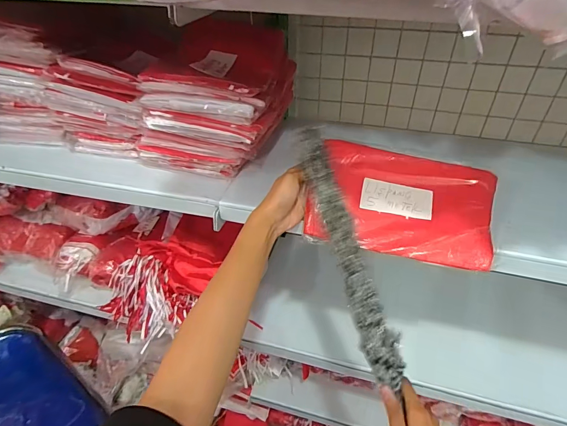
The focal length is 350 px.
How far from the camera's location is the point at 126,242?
85.0 cm

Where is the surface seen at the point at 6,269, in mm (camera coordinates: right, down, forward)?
(-724, 146, 926)

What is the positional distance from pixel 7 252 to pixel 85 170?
1.415 feet

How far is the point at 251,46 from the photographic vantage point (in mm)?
636

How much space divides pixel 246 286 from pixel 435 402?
73.1cm

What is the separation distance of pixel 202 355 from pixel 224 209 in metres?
0.253

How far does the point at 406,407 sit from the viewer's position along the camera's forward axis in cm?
40.3

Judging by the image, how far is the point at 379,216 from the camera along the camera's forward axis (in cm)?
48.8

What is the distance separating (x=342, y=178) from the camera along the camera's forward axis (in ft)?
1.630

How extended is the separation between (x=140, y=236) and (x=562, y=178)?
2.835 ft

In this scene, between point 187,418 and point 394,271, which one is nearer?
point 187,418

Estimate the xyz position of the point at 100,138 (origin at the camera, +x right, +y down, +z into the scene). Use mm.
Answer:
(-337, -137, 649)

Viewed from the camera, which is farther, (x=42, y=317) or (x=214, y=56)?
(x=42, y=317)

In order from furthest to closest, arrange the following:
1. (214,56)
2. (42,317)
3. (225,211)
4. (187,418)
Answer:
(42,317) → (214,56) → (225,211) → (187,418)

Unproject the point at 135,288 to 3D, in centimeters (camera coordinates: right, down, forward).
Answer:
(-32.4, 16.5, 77.3)

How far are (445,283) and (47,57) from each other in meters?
0.909

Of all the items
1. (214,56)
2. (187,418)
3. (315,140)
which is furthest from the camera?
(214,56)

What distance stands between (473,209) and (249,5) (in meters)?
0.384

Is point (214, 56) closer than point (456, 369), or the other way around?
point (214, 56)

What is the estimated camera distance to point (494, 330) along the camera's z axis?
774mm

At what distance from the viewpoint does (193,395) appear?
12.85 inches

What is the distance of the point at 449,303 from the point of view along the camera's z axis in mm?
810

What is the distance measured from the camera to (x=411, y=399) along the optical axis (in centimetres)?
41.0
